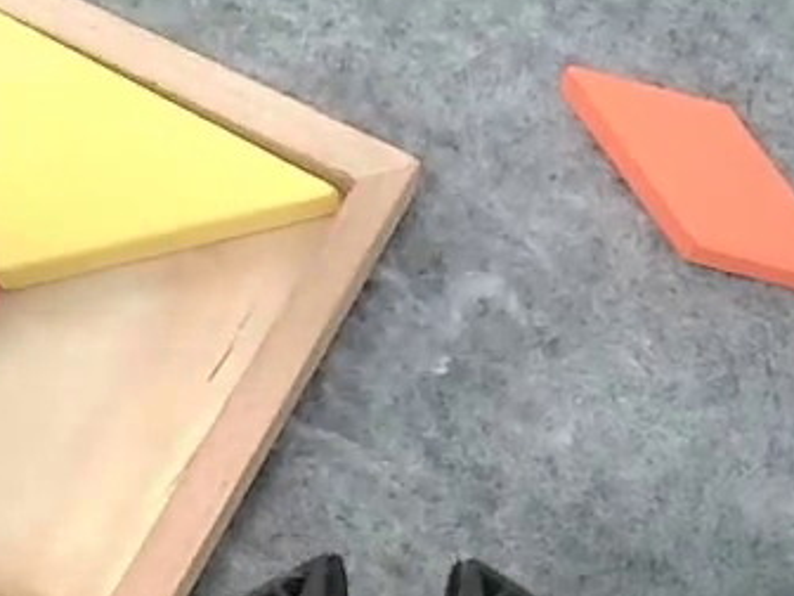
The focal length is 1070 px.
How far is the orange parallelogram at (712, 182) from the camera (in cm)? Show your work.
Physical size ≈ 2.9 cm
Edge pixels: (656, 226), (760, 145)
Apparent size = √((760 - 656)² + (226 - 145)²) = 132 px
Distance = focal length · physical size / apparent size = 1070 · 2.9 / 132 = 23.5 cm
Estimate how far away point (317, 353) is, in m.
0.208
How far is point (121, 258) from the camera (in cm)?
21.4
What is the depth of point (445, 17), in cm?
23.9
